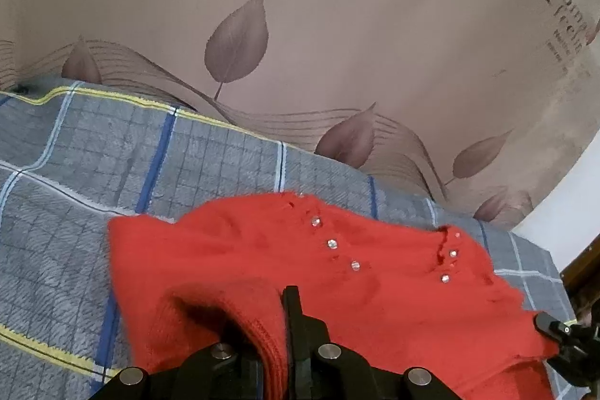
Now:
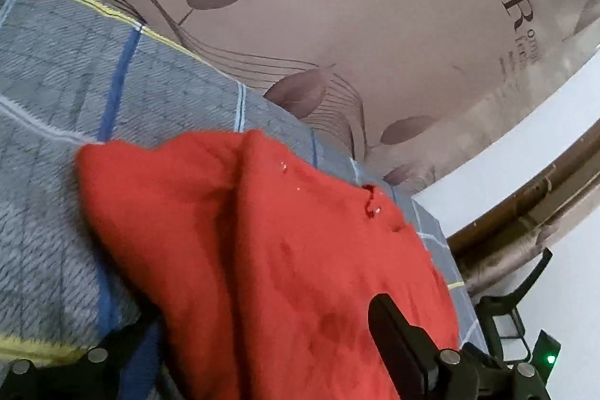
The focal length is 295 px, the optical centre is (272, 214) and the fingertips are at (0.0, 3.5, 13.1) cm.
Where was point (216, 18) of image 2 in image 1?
[245, 87]
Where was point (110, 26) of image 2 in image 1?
[147, 116]
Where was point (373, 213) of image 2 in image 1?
[444, 257]
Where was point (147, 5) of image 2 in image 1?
[181, 90]
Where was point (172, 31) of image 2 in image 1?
[212, 107]
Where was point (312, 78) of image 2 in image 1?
[357, 124]
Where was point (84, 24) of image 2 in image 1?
[125, 118]
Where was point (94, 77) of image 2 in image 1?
[136, 161]
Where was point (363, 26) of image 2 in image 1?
[385, 57]
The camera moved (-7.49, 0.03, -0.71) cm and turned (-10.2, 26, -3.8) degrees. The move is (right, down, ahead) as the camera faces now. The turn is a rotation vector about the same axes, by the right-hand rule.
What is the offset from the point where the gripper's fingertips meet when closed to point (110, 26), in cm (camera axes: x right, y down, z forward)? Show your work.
In image 1: (147, 116)
Lens distortion: too large to triangulate
Depth by eye ~ 15.0 cm
Right of the camera ~ -11.2 cm
Down from the camera ~ -13.0 cm
From the fingertips = (right, down, depth) - fingertips = (-11.2, -13.0, 15.0) - (0.0, 3.5, 13.1) = (-11.2, -16.5, 1.9) cm
Is that point where the fingertips would close? no
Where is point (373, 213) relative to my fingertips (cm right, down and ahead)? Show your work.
In image 1: (444, 257)
Lens distortion: too large to triangulate
Depth by eye ~ 32.0 cm
Right of the camera ~ 11.4 cm
Down from the camera ~ -0.1 cm
From the fingertips = (right, down, depth) - fingertips = (11.4, -0.1, 32.0) - (0.0, 3.5, 13.1) = (11.4, -3.6, 18.9) cm
Is that point where the fingertips would close? no
